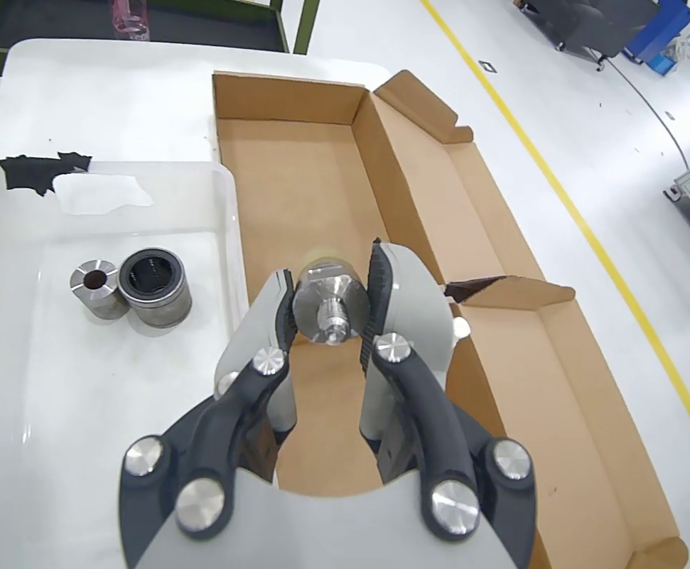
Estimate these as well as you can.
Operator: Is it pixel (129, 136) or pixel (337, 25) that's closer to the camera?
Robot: Pixel (129, 136).
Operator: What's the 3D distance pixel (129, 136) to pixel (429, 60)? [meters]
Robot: Around 2.076 metres.
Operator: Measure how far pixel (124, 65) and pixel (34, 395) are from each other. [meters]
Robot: Around 0.447 metres.
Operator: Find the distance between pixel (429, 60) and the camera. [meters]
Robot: Around 1.951 metres.
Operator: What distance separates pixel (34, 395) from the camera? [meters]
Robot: Around 0.280 metres.
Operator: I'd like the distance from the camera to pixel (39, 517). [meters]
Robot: Around 0.251 metres.
